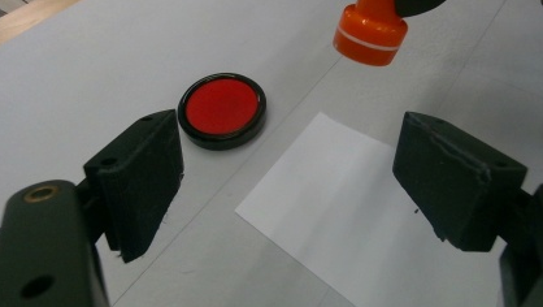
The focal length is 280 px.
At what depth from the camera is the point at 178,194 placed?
0.19m

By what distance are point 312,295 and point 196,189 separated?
0.329 ft

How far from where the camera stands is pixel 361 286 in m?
0.16

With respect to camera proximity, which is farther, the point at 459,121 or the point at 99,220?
the point at 459,121

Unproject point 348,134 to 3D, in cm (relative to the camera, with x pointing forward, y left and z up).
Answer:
(21.3, -5.8, 1.4)

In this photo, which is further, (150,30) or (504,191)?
(150,30)

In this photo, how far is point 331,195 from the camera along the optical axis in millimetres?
188

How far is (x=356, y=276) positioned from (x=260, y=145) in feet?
0.35

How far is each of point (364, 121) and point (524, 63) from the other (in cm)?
15.7

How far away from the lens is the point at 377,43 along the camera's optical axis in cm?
10.4

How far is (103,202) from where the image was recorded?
0.07m

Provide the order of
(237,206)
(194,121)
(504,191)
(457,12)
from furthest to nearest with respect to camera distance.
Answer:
(457,12) > (194,121) > (237,206) > (504,191)

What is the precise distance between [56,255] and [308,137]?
180 mm

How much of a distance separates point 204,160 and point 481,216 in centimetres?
17.4

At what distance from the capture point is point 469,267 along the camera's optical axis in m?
0.16

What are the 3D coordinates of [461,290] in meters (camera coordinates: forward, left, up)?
(0.155, -0.105, -0.076)

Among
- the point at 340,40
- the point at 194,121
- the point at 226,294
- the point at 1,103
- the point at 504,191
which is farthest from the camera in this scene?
the point at 1,103

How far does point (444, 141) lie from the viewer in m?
0.07

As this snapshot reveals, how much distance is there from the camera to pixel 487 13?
28.0cm

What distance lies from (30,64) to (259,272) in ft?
0.97

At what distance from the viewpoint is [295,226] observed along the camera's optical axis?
0.586ft

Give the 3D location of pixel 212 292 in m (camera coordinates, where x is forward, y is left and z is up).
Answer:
(0.161, 0.034, -0.079)

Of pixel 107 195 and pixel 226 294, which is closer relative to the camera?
pixel 107 195
